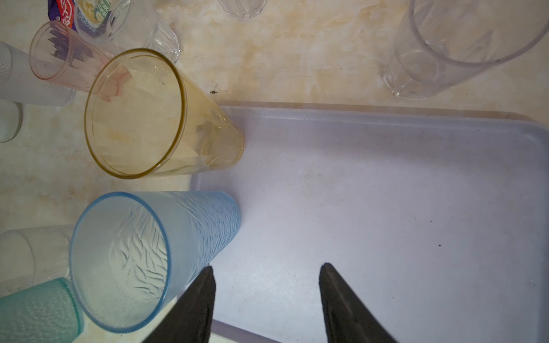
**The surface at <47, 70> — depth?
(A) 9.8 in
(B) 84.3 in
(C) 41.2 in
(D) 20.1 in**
(A) 9.8 in

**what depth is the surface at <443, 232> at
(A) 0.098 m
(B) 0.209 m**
(B) 0.209 m

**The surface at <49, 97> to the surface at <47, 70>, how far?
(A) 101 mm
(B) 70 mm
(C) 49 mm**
(B) 70 mm

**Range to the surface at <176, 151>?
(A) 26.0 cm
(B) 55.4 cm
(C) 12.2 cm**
(C) 12.2 cm

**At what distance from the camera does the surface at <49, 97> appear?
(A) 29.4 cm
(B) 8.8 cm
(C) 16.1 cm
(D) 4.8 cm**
(A) 29.4 cm

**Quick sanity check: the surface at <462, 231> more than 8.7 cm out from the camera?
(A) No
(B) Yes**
(B) Yes

